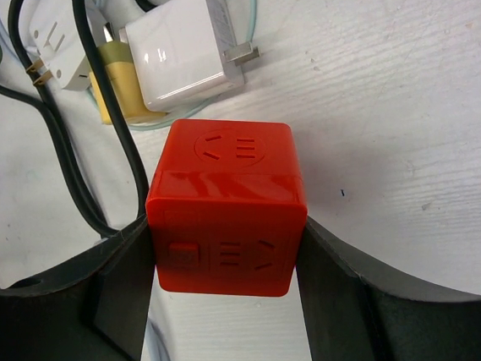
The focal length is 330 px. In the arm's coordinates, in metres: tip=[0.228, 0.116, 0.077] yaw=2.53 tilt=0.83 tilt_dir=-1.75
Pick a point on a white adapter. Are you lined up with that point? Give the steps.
White adapter: pixel (180, 41)
Where the gripper would land if lowered straight down: (226, 222)
Gap right in the image ≈ -0.041 m
Gap up in the image ≈ 0.088 m
Image right, in the arm's axes = (cos(yaw), sin(yaw)) = (cos(2.53), sin(2.53)) = (-0.819, 0.574)
Image up, in the arm's axes = (-sin(yaw), cos(yaw)) = (-0.574, -0.819)
Move = gap right * image right + gap up * image up = -0.041 * (-0.819, 0.574) + 0.088 * (-0.574, -0.819) = (-0.017, -0.096) m
Target = tip + move = (0.228, 0.116) + (-0.017, -0.096) = (0.211, 0.020) m
Length of the move = sqrt((-0.017)^2 + (-0.096)^2) = 0.097 m
Lined up (within 0.02 m)? 0.097 >= 0.02, so no
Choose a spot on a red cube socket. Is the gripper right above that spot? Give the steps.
Red cube socket: pixel (226, 208)
Where the gripper would land if lowered straight down: (226, 222)
Gap right in the image ≈ 0.014 m
Gap up in the image ≈ 0.013 m
Image right, in the arm's axes = (cos(yaw), sin(yaw)) = (cos(2.53), sin(2.53)) = (-0.819, 0.574)
Image up, in the arm's axes = (-sin(yaw), cos(yaw)) = (-0.574, -0.819)
Move = gap right * image right + gap up * image up = 0.014 * (-0.819, 0.574) + 0.013 * (-0.574, -0.819) = (-0.019, -0.003) m
Target = tip + move = (0.228, 0.116) + (-0.019, -0.003) = (0.209, 0.113) m
Length of the move = sqrt((-0.019)^2 + (-0.003)^2) = 0.019 m
Lined up (within 0.02 m)? 0.019 < 0.02, so yes
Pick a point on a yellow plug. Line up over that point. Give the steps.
Yellow plug: pixel (116, 54)
Where the gripper would land if lowered straight down: (226, 222)
Gap right in the image ≈ -0.079 m
Gap up in the image ≈ 0.083 m
Image right, in the arm's axes = (cos(yaw), sin(yaw)) = (cos(2.53), sin(2.53)) = (-0.819, 0.574)
Image up, in the arm's axes = (-sin(yaw), cos(yaw)) = (-0.574, -0.819)
Move = gap right * image right + gap up * image up = -0.079 * (-0.819, 0.574) + 0.083 * (-0.574, -0.819) = (0.017, -0.113) m
Target = tip + move = (0.228, 0.116) + (0.017, -0.113) = (0.245, 0.003) m
Length of the move = sqrt(0.017^2 + (-0.113)^2) = 0.114 m
Lined up before the move (within 0.02 m)? 0.114 >= 0.02, so no
